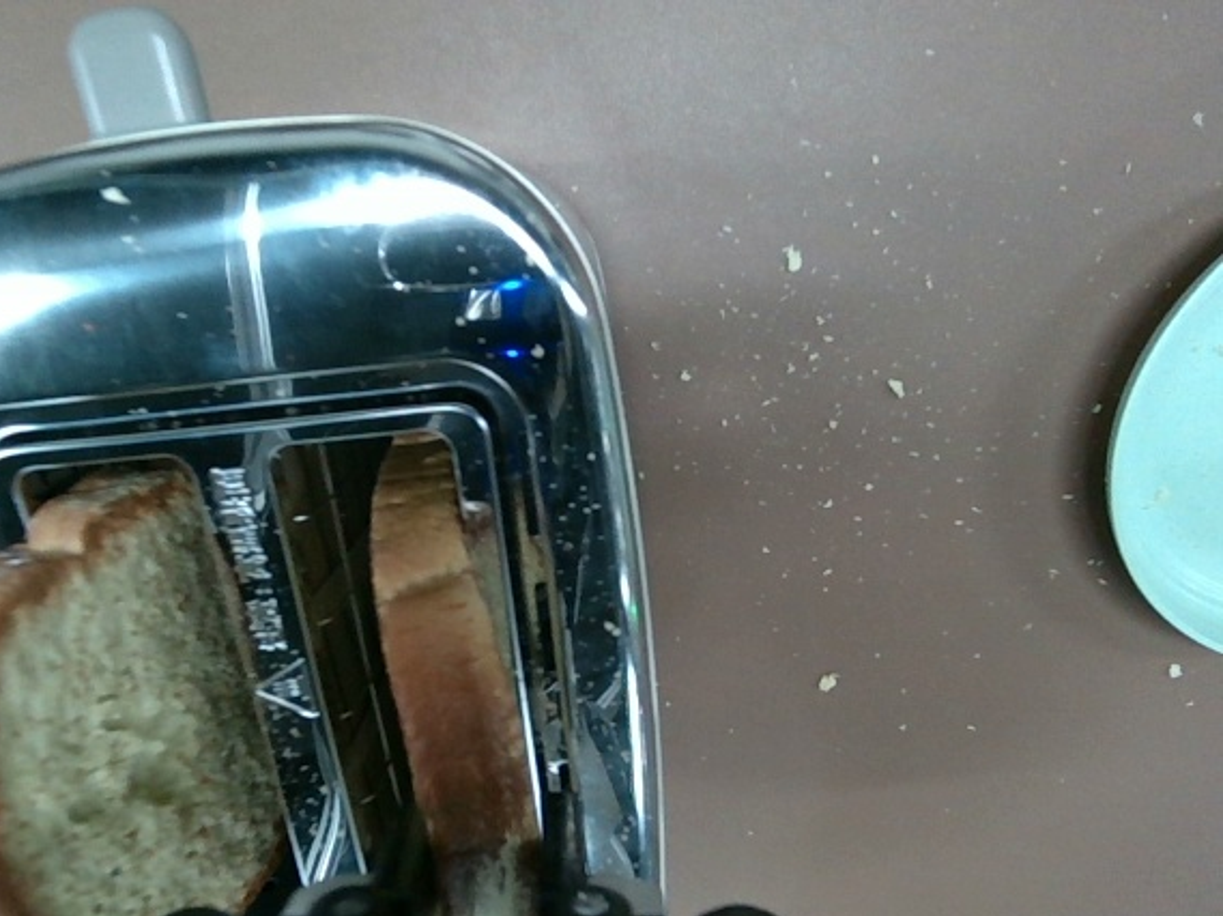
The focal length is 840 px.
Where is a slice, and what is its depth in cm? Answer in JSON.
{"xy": [441, 643], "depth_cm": 13.8}
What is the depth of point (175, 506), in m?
0.177
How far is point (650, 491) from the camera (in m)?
0.346
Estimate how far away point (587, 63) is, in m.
0.291
